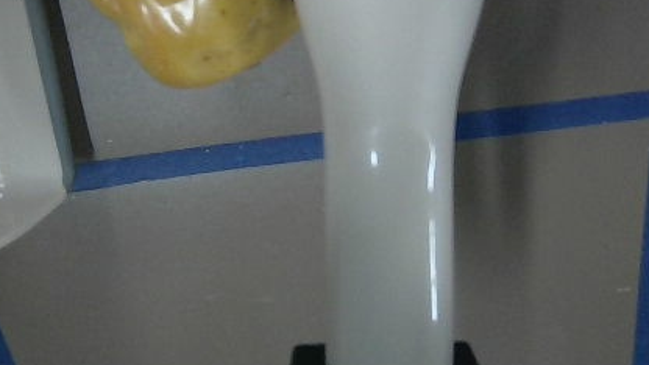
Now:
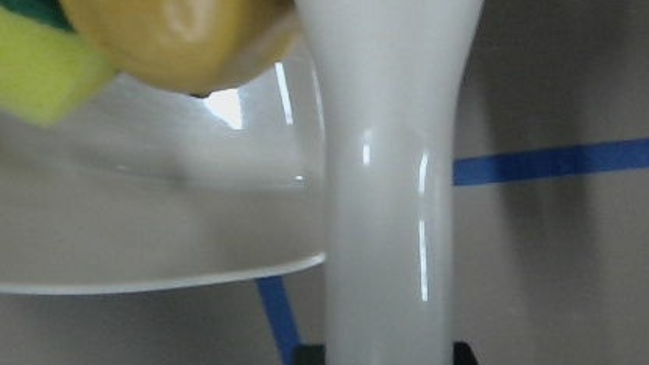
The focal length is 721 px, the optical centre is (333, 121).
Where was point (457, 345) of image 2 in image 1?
on the gripper
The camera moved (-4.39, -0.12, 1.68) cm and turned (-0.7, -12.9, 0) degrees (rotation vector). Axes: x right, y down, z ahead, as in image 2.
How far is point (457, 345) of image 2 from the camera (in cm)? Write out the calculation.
In image 1: it moves with the camera, so can't triangulate
Depth ~ 15.6 cm
